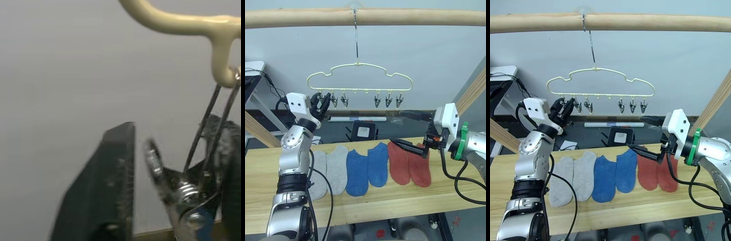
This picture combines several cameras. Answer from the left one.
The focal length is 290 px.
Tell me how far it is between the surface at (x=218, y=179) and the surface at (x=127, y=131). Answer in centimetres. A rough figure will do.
Looks like 3 centimetres.

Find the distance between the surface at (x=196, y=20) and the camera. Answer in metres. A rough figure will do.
0.09 metres from the camera.

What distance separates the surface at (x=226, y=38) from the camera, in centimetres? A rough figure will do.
9 centimetres, roughly.

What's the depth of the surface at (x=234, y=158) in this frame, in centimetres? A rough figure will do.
Depth: 8 centimetres.

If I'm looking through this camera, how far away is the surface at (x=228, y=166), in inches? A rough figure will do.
Close to 3 inches.

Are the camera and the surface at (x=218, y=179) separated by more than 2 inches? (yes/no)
yes

